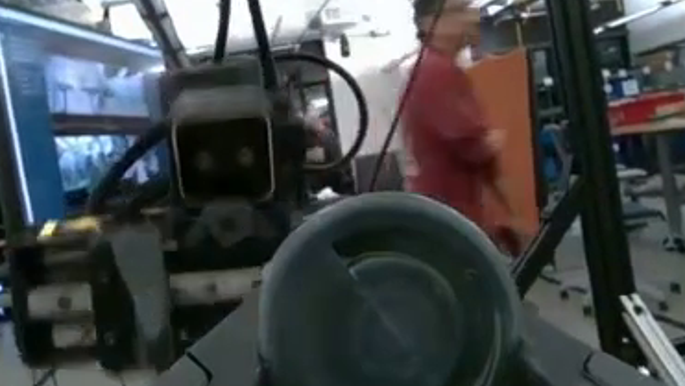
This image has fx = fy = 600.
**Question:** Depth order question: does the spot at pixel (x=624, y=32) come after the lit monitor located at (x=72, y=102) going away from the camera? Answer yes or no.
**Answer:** yes

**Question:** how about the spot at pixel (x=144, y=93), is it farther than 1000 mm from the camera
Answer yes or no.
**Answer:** yes

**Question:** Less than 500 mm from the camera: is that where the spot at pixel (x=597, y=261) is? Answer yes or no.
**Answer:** no

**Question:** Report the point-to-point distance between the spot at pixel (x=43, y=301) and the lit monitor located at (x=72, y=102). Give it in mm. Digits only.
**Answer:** 1151

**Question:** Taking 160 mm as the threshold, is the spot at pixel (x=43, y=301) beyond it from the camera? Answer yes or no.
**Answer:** yes

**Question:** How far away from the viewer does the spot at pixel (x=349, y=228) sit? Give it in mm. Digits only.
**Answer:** 83

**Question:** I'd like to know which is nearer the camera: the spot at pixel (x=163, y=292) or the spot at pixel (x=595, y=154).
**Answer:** spot at pixel (x=163, y=292)

